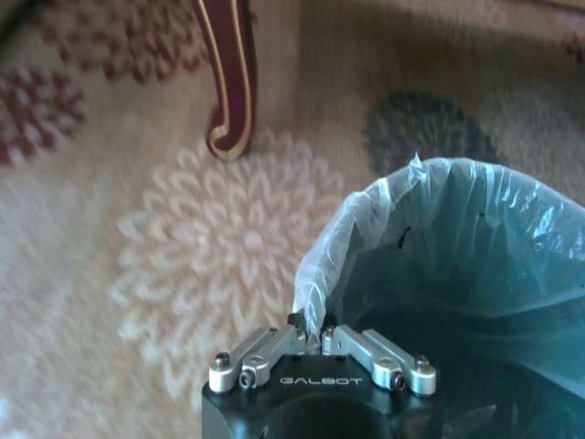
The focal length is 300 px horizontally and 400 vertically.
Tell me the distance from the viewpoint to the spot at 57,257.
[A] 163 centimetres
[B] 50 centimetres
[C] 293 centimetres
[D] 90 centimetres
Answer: B
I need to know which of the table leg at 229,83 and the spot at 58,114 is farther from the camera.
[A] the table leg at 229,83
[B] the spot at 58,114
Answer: B
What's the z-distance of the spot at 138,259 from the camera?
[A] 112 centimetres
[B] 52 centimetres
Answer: B
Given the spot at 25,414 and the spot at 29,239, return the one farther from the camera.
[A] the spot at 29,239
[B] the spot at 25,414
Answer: A
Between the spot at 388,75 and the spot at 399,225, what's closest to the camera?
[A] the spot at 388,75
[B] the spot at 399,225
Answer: B
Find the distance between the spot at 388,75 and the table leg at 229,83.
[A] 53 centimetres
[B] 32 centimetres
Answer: A
